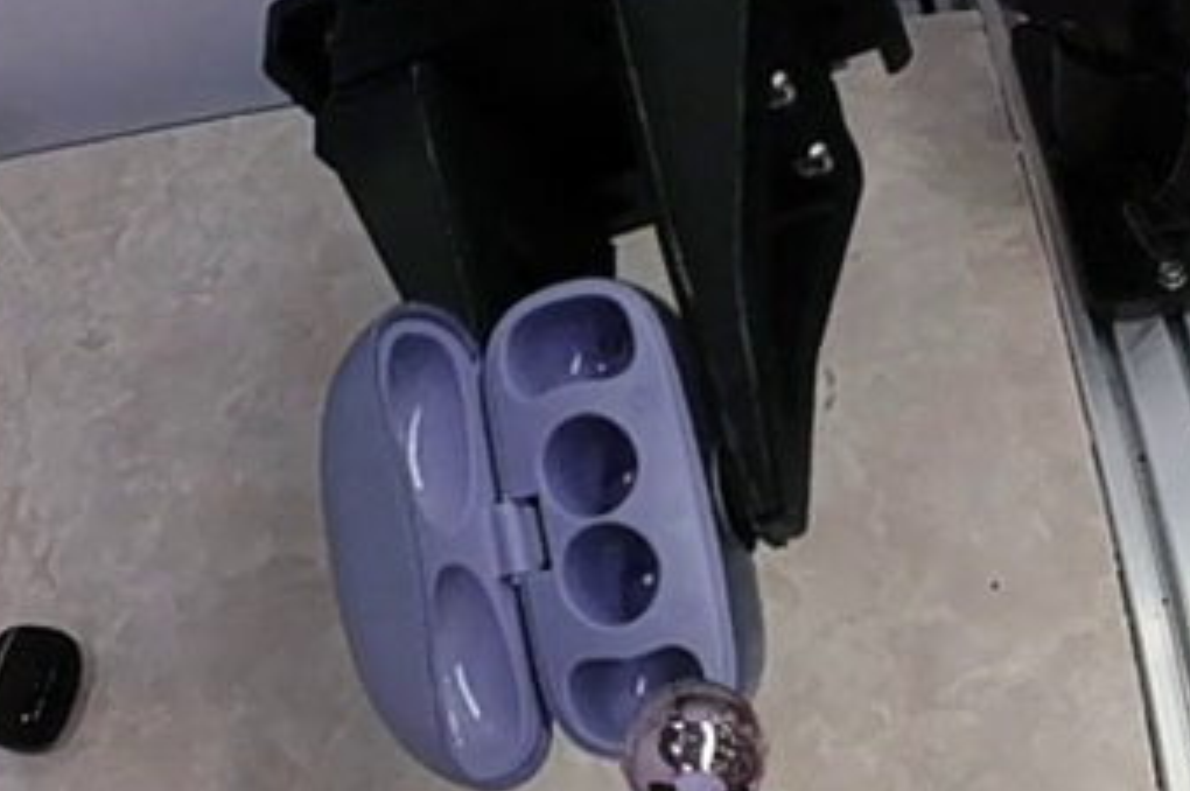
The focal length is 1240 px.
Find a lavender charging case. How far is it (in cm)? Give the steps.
Pixel: (540, 565)
Endpoints: (468, 334), (594, 749)
Span in the image = √((594 − 468)² + (749 − 334)²) = 434 px
Real span ≈ 5.7 cm
Depth = focal length × real span / span in the image = 1240 × 5.7 / 434 = 16.3 cm
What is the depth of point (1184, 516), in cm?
40.5
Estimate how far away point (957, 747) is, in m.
0.364
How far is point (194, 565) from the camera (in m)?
0.472
